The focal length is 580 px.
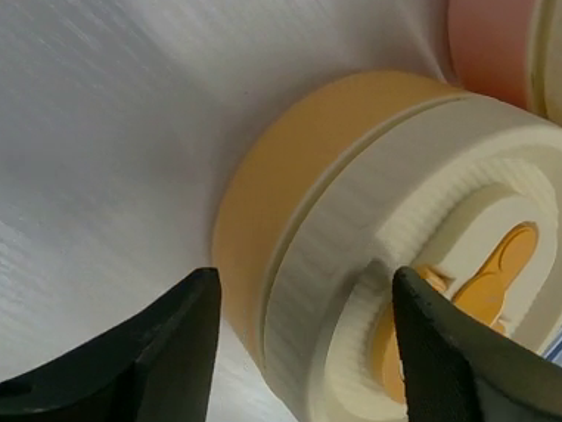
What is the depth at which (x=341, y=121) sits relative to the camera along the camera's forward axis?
160 mm

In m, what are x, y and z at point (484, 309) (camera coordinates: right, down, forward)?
(0.059, 0.029, 0.166)

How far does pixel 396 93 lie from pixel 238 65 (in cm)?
4.6

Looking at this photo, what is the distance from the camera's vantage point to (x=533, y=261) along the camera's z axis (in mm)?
176

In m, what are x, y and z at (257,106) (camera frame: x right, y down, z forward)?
(-0.007, -0.031, 0.173)

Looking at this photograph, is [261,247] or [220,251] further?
[220,251]

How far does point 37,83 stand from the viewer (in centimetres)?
13.9

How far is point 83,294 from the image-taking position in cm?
17.2

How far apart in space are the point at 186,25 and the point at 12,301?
8.9 centimetres

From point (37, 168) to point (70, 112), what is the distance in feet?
0.055

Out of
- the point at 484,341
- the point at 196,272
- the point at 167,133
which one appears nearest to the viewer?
the point at 484,341

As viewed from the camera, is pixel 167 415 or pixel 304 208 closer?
pixel 167 415

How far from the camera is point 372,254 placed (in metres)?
0.139

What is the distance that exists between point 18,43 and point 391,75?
0.104 metres

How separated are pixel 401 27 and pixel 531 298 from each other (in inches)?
3.94

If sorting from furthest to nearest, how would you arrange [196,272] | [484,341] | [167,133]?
[167,133]
[196,272]
[484,341]

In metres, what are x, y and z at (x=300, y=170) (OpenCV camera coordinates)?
(0.005, -0.011, 0.156)

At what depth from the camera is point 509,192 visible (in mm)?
152

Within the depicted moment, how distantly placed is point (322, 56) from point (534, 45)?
0.203 feet

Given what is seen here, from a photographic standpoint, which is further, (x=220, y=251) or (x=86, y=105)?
(x=220, y=251)

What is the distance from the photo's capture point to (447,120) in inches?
5.88

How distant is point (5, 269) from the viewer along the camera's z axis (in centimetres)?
15.6

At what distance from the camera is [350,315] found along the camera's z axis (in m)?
0.146
